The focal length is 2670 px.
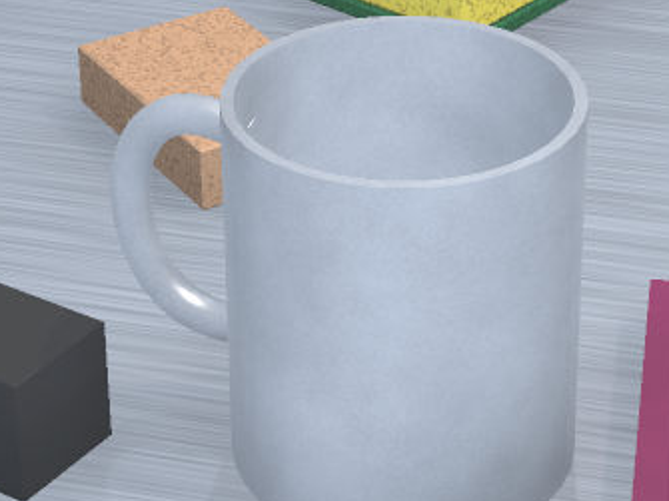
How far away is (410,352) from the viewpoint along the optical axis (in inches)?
23.32

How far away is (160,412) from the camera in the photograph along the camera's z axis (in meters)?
0.668

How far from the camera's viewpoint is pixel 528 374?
608 millimetres

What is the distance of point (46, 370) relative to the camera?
62.7cm
